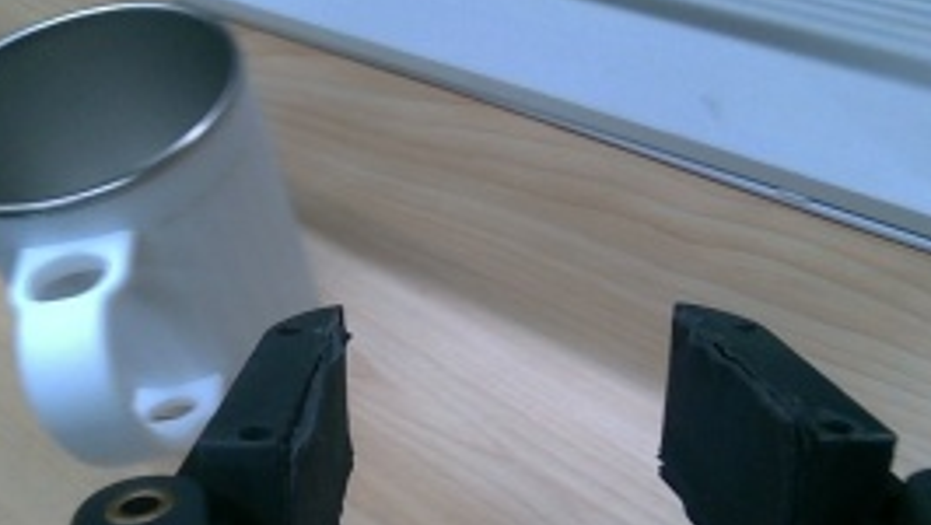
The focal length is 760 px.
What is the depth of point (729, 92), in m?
0.297
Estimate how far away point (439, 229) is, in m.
0.290
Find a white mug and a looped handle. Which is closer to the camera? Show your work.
White mug: at (92, 159), depth ~ 20.8 cm
Looped handle: at (117, 414), depth ~ 16.8 cm
Depths: 16.8 < 20.8
Closer: looped handle
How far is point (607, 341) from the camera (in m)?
0.251
